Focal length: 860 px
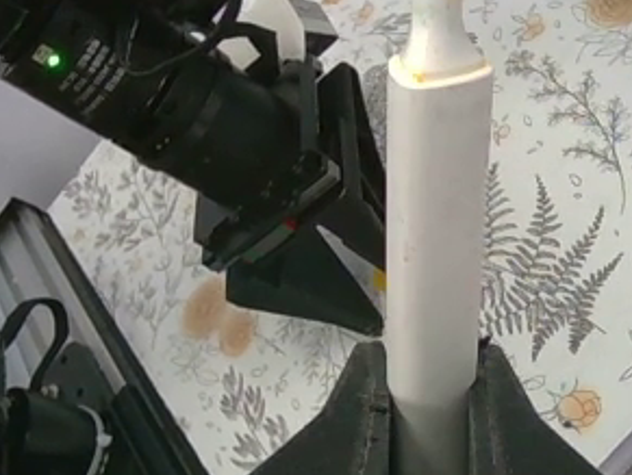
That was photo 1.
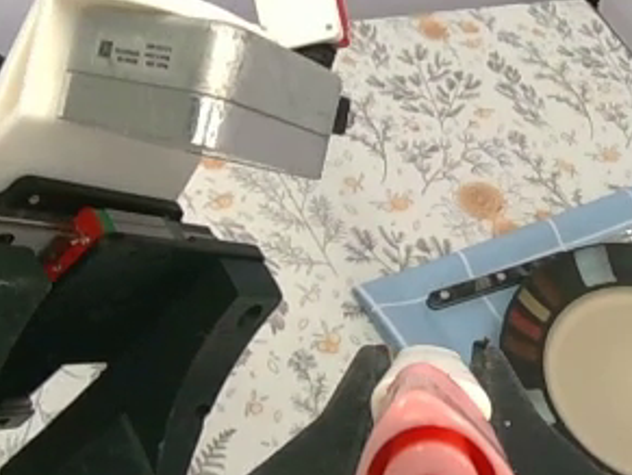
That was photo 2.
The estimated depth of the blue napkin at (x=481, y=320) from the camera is 23.0 inches.
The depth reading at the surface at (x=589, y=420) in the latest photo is 20.7 inches.
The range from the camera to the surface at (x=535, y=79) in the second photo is 30.6 inches.
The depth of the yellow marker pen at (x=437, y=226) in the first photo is 4.0 inches.
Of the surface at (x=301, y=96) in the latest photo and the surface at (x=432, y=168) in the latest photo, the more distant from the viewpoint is the surface at (x=432, y=168) in the latest photo.
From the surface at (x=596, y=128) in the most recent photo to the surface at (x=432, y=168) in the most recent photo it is 6.6 inches.
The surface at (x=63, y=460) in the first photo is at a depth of 19.7 inches.
